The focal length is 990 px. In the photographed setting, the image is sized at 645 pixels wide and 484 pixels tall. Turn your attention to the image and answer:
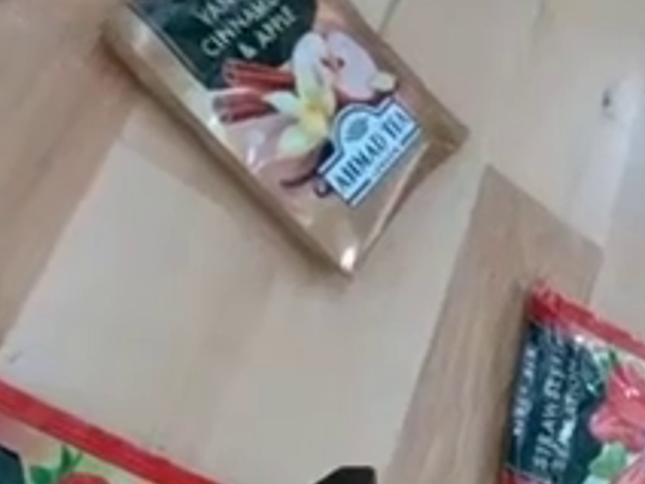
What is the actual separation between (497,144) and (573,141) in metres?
0.032

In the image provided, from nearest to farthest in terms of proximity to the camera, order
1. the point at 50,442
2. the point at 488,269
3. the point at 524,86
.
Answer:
the point at 50,442
the point at 488,269
the point at 524,86

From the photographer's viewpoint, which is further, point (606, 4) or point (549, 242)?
point (606, 4)

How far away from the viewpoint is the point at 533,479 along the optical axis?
0.797 ft

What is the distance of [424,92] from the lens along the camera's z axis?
0.263 metres

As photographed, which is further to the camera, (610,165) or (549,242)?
(610,165)

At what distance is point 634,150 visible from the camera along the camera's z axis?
1.006 feet

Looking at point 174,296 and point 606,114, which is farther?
point 606,114

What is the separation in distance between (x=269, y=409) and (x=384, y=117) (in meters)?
0.080

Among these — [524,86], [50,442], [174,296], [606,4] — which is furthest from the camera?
[606,4]

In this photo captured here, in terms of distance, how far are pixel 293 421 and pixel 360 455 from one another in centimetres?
1.8

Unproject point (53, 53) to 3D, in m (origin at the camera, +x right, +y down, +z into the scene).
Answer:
(-0.054, -0.038, 0.217)

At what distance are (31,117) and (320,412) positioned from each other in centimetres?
8.6

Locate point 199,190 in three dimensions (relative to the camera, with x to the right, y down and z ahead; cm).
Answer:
(-2.6, -1.1, 22.4)

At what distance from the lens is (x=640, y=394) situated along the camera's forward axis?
27.1 centimetres

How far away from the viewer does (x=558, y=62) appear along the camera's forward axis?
0.299m

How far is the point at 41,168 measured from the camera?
208 millimetres

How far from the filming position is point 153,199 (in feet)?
0.715

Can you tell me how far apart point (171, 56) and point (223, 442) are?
0.279 ft

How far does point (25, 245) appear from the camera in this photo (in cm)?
20.2

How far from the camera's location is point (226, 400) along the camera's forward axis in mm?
212

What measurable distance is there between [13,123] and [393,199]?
87 millimetres

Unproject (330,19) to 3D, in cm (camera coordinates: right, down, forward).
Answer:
(0.3, -5.4, 25.3)
